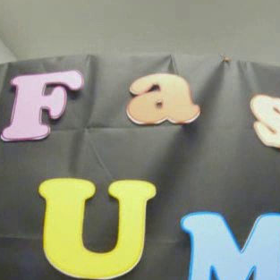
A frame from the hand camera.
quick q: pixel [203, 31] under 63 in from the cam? no
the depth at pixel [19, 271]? 27.3 in
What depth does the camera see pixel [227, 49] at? 99.0 in
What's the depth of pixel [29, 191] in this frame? 32.5 in
